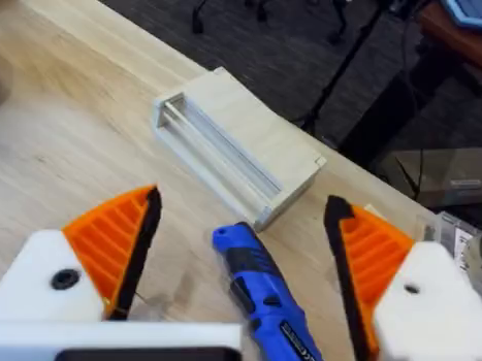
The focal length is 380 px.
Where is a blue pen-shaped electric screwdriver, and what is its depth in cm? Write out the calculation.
Pixel: (263, 297)
Endpoints: (244, 312), (289, 292)
Apparent size = sqrt((289 - 244)^2 + (312 - 292)^2) = 49 px
Real size: about 4.7 cm
Distance = focal length * real size / apparent size = 380 * 4.7 / 49 = 36.4 cm
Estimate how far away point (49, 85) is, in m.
0.461
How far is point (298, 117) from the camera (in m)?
1.864
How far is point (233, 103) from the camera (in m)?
0.455
